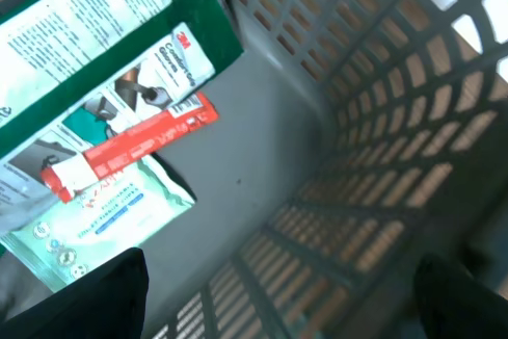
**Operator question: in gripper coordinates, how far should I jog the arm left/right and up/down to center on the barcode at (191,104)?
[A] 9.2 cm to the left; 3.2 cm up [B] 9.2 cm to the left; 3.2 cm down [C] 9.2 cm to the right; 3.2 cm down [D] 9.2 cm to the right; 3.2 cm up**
B

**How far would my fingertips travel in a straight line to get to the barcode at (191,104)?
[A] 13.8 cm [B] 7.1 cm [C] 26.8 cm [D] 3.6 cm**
C

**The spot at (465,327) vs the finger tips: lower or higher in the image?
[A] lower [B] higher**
A

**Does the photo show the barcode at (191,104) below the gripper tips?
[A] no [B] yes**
A

